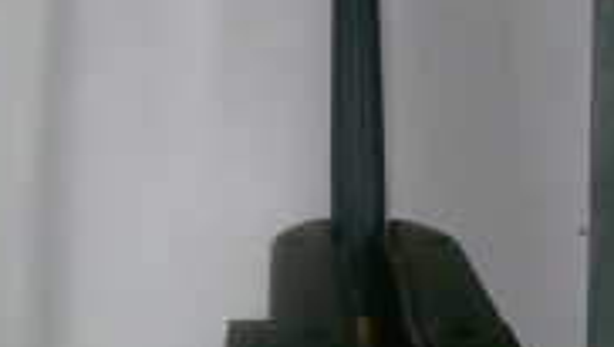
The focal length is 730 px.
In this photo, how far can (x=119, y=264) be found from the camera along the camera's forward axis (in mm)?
194

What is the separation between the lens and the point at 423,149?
21.7 centimetres

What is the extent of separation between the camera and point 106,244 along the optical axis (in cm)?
19.5

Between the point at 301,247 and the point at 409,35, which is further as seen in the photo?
the point at 409,35

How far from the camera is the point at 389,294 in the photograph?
10.0 centimetres

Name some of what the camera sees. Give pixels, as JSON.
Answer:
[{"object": "makeup brush", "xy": [352, 52]}]

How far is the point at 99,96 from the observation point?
205 mm

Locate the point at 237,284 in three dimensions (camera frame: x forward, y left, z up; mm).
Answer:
(198, 19, -31)

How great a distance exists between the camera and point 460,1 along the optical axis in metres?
0.231

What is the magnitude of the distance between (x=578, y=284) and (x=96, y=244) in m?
0.138

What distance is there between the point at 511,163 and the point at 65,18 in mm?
136

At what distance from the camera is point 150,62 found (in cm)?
21.0

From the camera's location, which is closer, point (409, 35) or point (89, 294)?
point (89, 294)

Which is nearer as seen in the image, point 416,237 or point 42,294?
point 416,237

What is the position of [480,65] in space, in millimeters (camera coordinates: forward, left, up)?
(226, -52, 32)

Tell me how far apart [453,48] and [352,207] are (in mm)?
112

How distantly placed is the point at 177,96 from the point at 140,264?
1.93 inches

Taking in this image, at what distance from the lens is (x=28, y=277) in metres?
0.189
